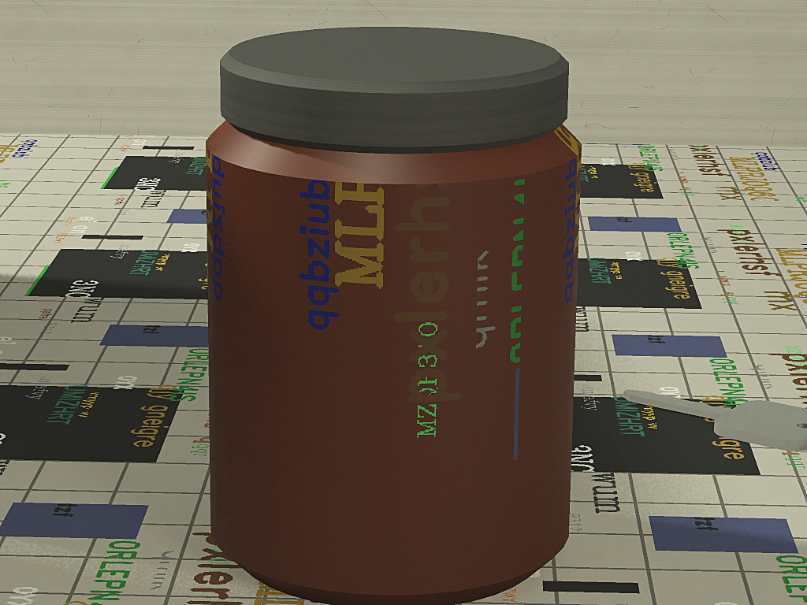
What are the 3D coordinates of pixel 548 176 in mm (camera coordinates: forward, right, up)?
(477, 30, 26)

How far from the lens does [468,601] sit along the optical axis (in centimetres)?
49.7

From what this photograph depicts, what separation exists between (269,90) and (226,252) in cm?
3.8

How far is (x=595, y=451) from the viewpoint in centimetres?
59.4

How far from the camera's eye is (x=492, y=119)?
467 mm

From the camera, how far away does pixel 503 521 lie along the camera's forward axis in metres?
0.490

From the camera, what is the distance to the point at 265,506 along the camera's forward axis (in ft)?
1.610

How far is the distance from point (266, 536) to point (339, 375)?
0.043 m

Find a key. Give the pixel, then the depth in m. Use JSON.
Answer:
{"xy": [741, 419], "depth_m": 0.611}

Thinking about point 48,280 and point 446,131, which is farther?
point 48,280

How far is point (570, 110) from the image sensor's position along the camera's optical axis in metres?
0.970

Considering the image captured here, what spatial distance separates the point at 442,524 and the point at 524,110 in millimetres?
89

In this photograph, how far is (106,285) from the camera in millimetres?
745

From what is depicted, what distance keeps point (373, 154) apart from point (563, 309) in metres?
0.059

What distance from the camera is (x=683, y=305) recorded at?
73.0 centimetres

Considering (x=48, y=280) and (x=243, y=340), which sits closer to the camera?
(x=243, y=340)

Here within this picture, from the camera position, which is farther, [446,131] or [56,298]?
[56,298]

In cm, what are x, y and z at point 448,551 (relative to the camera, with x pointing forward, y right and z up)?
(48.5, 1.0, -5.3)
